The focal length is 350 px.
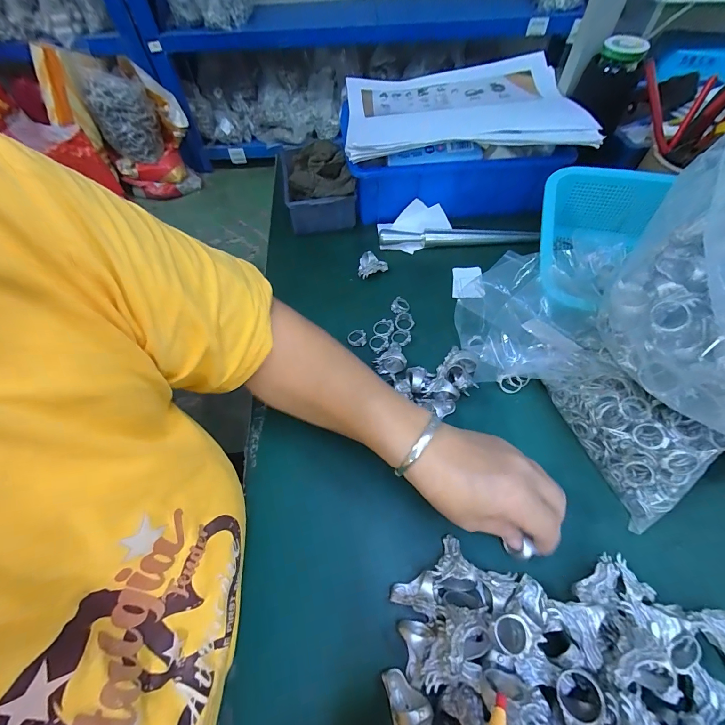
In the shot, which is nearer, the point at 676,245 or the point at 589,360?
the point at 676,245

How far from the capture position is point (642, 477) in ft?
0.930

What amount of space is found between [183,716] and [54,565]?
12.1 cm

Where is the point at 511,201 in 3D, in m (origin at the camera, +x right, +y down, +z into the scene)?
(0.215, -0.233, 0.501)

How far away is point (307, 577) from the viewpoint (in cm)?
28.8

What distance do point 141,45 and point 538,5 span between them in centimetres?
202.0

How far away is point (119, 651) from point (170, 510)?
0.214ft

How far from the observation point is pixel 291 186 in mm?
492

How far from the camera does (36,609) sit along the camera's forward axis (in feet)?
0.439

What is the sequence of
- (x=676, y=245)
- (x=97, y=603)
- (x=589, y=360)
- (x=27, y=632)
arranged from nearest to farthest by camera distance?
(x=27, y=632), (x=97, y=603), (x=676, y=245), (x=589, y=360)

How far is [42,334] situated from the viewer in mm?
133

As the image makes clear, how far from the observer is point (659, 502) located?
28.0cm

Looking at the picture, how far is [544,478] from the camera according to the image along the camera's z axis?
0.829ft

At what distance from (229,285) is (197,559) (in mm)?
171

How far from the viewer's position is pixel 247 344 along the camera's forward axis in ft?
0.823

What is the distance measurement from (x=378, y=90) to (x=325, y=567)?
61.6 centimetres

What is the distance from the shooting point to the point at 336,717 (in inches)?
9.32

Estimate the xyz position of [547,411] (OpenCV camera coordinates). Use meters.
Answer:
(0.187, 0.049, 0.351)

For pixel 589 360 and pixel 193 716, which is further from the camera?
pixel 589 360

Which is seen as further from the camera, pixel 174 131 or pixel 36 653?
pixel 174 131

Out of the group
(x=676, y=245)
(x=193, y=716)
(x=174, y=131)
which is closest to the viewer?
(x=193, y=716)

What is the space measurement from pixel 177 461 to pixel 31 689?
94 millimetres

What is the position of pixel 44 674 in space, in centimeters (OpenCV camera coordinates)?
(-12.4, 12.2, 13.5)
